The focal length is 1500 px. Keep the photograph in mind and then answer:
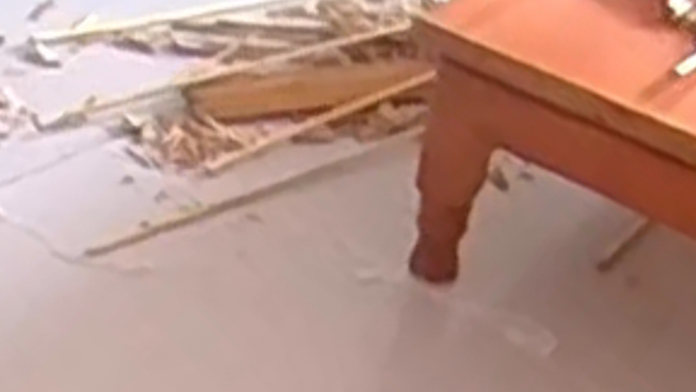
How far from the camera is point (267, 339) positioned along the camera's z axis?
1171 mm

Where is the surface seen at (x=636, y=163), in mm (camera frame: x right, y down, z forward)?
(202, -23, 1074)

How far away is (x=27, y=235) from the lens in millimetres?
1240

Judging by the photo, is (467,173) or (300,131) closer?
(467,173)

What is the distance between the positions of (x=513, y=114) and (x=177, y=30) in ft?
1.694

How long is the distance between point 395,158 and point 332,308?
0.764ft

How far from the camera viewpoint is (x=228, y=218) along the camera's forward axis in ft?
4.161

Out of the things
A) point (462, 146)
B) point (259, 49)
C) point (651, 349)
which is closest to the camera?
point (462, 146)

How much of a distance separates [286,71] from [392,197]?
0.231m

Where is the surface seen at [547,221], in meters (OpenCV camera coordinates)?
(0.176, 0.022, 1.349)

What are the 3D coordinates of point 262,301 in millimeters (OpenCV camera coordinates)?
(-69, 84, 1198)

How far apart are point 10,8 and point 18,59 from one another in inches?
5.01

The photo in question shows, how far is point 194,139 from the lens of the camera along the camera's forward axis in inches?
54.28

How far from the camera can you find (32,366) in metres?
1.118

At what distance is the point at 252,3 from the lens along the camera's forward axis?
158.9 centimetres

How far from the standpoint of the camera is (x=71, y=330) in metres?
1.153

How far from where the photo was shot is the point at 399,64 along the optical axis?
1503mm

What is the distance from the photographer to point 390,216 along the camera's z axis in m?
1.292

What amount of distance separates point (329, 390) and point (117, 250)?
0.223 m

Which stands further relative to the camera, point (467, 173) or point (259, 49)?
point (259, 49)

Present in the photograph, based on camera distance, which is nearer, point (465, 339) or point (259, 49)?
point (465, 339)

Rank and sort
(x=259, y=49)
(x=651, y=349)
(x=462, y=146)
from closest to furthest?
(x=462, y=146)
(x=651, y=349)
(x=259, y=49)

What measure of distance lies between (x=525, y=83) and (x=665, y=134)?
0.111 meters
